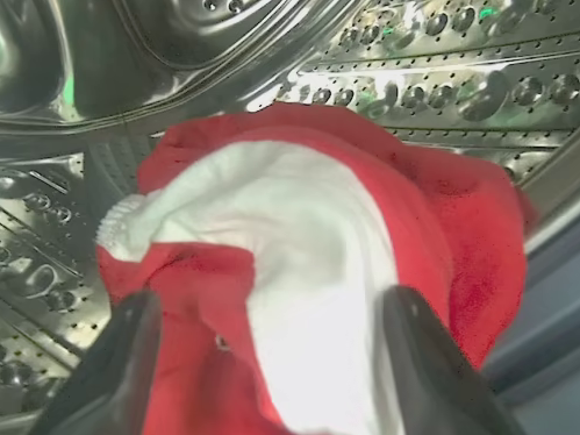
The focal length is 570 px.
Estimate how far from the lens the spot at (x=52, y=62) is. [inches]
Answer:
Roughly 13.2 inches
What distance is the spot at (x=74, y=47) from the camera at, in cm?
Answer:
Roughly 33.4 centimeters
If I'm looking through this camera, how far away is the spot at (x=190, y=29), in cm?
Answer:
Roughly 35.6 centimeters
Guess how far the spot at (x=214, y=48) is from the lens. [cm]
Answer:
Roughly 36.5 centimeters
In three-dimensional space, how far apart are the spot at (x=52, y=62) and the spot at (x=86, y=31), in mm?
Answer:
Roughly 27 millimeters
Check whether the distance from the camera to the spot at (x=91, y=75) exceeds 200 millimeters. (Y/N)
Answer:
Y
